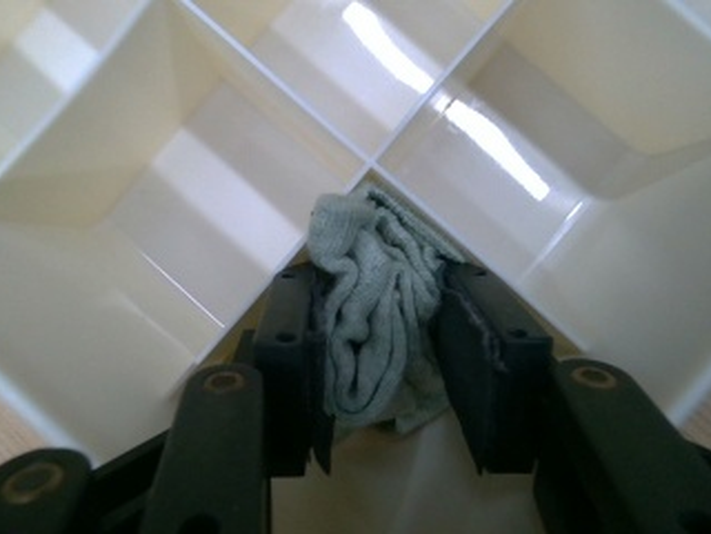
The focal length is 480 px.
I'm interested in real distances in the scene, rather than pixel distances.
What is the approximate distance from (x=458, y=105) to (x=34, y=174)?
0.372 feet

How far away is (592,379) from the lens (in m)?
0.067

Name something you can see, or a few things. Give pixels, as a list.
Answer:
- bunched grey-green cloth (378, 301)

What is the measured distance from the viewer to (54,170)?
0.363 feet

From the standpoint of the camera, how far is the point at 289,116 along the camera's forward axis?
5.34 inches

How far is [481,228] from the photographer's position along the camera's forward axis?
14.4cm

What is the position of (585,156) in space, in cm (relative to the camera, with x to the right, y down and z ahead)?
(6.7, -3.2, 14.4)

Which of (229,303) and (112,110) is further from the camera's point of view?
(229,303)

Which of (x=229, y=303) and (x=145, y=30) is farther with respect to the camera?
(x=229, y=303)

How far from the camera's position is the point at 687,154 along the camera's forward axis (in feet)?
0.403

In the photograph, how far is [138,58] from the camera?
0.107m

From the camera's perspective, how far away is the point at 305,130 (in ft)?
0.449

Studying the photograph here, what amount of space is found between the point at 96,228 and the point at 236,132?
5.2 cm

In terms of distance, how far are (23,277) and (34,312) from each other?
0.040 ft

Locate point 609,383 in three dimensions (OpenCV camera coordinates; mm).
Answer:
(34, 16, 66)

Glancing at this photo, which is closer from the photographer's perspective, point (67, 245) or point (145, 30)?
point (145, 30)

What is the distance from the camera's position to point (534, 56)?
141mm
